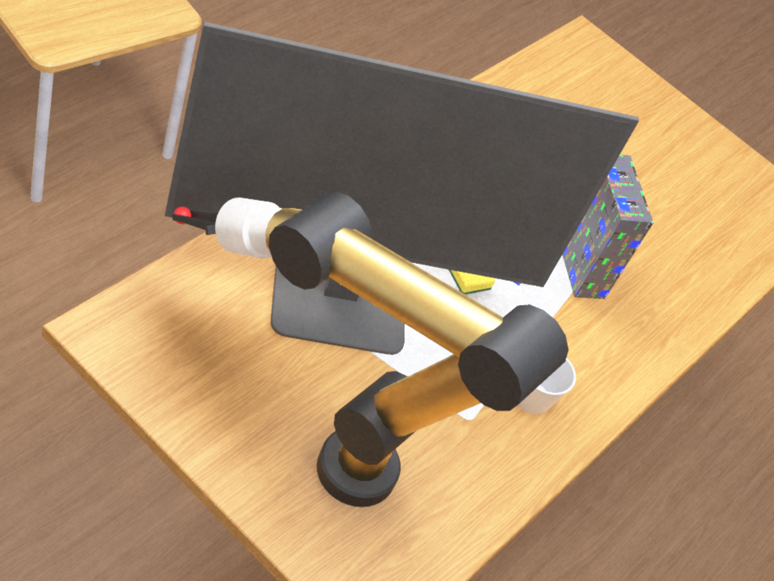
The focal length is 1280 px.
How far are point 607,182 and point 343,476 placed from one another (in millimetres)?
690

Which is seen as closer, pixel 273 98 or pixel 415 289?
pixel 415 289

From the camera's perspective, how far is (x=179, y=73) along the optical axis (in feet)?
10.380

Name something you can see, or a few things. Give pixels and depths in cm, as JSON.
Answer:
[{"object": "monitor", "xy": [396, 160], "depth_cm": 183.7}]

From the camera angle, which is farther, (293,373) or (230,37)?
(293,373)

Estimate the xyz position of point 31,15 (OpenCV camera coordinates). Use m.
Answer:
(-0.807, -0.624, 2.917)

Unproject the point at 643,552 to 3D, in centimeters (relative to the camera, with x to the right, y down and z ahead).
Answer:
(60.3, 61.4, 301.1)

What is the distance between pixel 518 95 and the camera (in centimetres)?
174.1

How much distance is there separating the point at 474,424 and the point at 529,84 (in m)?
0.859

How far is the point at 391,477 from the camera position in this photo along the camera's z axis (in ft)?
6.166

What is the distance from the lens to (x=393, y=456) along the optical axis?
190.3 cm

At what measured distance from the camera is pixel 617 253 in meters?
2.169

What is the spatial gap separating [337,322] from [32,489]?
3.249 feet

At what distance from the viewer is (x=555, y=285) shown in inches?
88.93

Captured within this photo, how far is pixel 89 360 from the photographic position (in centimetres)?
190.8

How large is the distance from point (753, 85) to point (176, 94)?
81.58 inches

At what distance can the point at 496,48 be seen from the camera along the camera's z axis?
4.054 m

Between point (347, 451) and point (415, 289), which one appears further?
point (347, 451)
